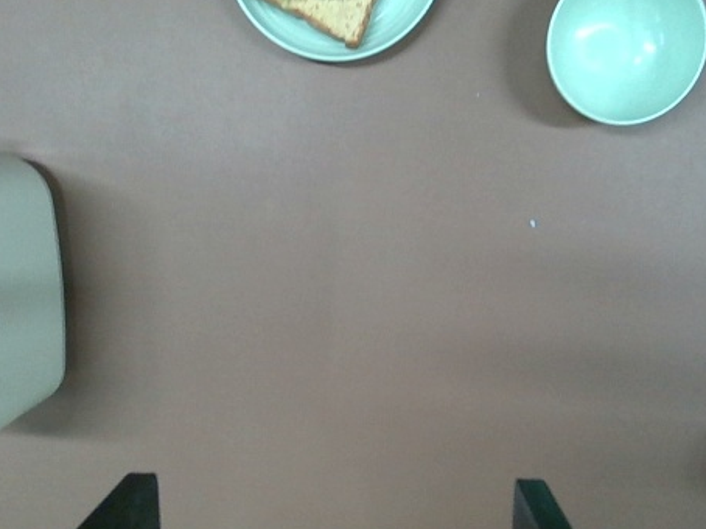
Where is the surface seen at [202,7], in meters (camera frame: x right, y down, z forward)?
(-0.139, -0.239, 0.571)

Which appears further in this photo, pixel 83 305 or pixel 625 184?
pixel 83 305

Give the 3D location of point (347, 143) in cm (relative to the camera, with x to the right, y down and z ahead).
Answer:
(-0.5, -11.5, 58.1)

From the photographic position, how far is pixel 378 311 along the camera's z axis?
1.982 feet

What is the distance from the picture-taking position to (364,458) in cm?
63.0

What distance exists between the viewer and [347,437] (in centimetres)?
62.8

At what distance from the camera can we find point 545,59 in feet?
1.823

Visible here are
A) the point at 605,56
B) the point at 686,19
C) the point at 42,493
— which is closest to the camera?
the point at 686,19

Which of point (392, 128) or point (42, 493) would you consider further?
point (42, 493)

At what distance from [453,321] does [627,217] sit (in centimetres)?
19.6

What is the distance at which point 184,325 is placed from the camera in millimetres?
621

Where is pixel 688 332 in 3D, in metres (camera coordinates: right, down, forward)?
(0.334, 0.068, 0.584)

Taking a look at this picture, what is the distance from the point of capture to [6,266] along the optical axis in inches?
20.41

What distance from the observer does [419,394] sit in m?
0.615

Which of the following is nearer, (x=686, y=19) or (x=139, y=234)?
(x=686, y=19)

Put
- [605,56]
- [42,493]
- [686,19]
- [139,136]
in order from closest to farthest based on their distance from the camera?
[686,19], [605,56], [139,136], [42,493]

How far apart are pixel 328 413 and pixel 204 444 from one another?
138 millimetres

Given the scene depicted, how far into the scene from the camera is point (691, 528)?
616 mm

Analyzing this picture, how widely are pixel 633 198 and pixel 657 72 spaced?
115 millimetres

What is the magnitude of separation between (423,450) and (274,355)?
18.5 cm

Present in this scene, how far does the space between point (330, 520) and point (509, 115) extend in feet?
1.500

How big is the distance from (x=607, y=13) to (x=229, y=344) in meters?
0.474

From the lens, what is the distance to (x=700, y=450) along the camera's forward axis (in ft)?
1.975
